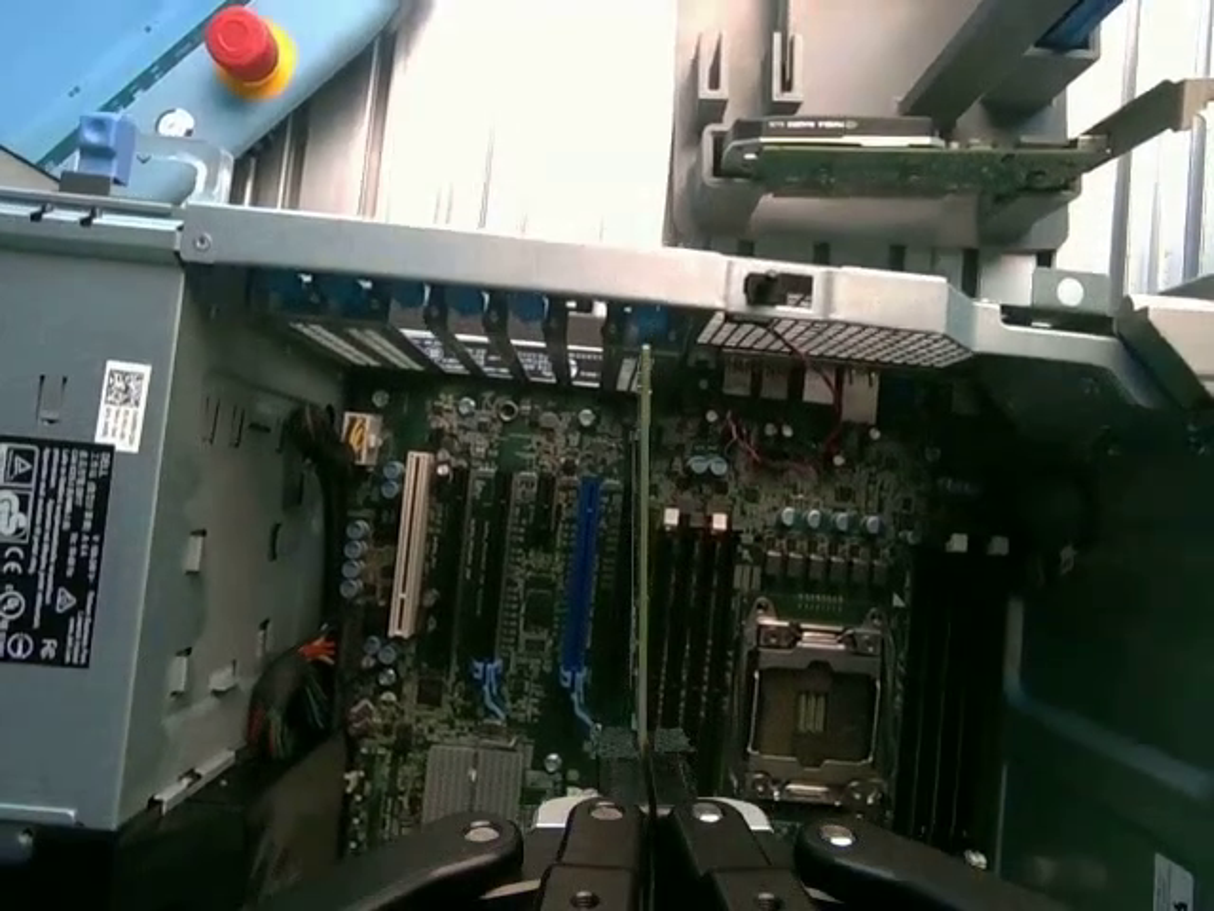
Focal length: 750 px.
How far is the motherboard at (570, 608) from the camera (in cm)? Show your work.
True span ≈ 27.0 cm
Opposite edges: (344, 615), (909, 598)
Span in pixels = √((909 − 344)² + (615 − 598)²) = 565 px
Distance from the camera = focal length × true span / span in pixels = 750 × 27.0 / 565 = 35.8 cm
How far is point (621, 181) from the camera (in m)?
0.389
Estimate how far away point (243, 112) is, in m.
0.350
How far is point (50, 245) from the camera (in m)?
0.214
